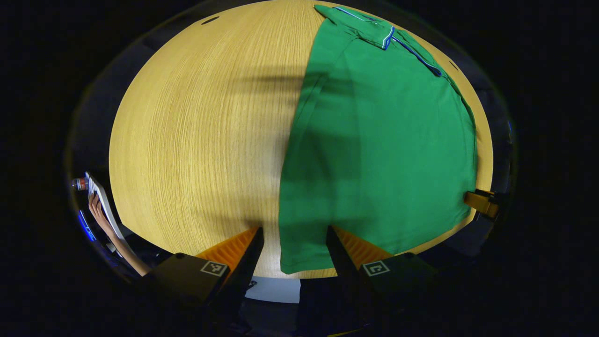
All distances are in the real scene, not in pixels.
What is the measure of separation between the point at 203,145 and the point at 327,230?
6.57 inches

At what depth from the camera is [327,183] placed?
143 millimetres

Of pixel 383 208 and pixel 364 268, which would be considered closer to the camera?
pixel 364 268

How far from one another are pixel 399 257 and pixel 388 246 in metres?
0.12

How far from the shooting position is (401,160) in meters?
0.14

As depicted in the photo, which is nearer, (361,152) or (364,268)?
(364,268)

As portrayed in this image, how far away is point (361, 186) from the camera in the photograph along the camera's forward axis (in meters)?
0.14

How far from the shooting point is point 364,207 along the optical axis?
14.7 cm

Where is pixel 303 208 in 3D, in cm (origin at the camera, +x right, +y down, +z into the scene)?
(0.5, 4.3, 14.7)

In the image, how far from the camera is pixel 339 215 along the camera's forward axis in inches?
5.78

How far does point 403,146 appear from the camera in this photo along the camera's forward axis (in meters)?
0.14

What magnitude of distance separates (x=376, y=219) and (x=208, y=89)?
0.855 feet

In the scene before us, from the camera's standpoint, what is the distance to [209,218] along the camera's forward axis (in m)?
0.14

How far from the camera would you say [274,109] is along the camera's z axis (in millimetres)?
132

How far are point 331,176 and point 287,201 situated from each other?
52 millimetres

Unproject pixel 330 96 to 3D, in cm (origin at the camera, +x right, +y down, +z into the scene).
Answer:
(3.3, -8.7, 13.2)
